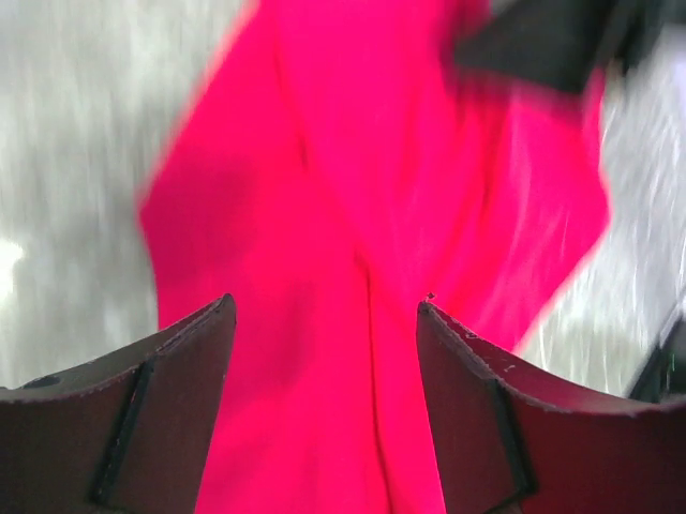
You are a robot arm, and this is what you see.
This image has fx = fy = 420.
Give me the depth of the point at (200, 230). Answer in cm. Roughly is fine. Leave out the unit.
23

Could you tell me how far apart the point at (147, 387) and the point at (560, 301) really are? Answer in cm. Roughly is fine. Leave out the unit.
45

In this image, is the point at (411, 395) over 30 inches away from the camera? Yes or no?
No.

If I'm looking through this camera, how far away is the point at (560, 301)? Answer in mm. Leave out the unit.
443

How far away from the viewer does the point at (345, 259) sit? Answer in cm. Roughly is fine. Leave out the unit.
27

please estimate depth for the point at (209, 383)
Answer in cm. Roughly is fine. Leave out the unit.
12

